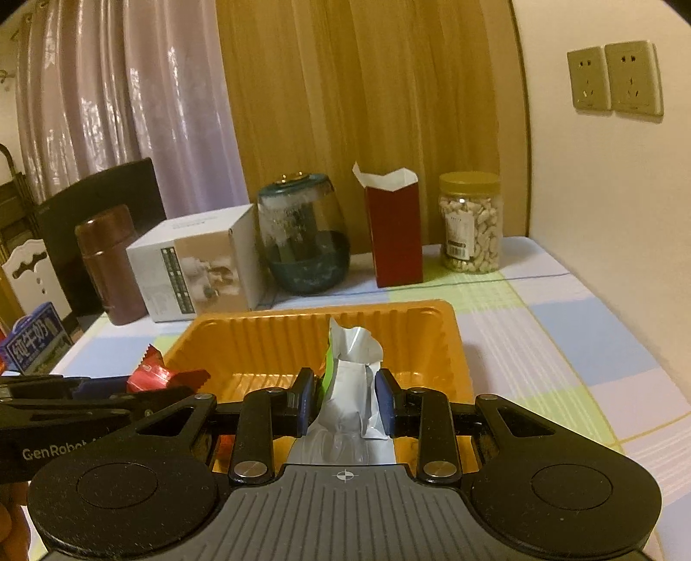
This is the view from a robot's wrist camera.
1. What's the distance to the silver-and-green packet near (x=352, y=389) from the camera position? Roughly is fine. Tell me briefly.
Roughly 125 millimetres from the viewpoint.
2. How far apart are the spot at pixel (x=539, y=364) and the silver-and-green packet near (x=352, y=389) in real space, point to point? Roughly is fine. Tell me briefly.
I get 245 millimetres.
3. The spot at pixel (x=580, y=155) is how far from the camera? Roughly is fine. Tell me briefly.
The spot at pixel (x=580, y=155) sits about 327 millimetres away.
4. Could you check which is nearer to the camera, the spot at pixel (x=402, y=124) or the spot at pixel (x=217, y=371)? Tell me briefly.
The spot at pixel (x=217, y=371) is in front.
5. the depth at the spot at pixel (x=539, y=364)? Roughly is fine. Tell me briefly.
275 millimetres or so.
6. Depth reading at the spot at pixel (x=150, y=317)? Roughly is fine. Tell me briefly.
Roughly 485 millimetres from the viewpoint.
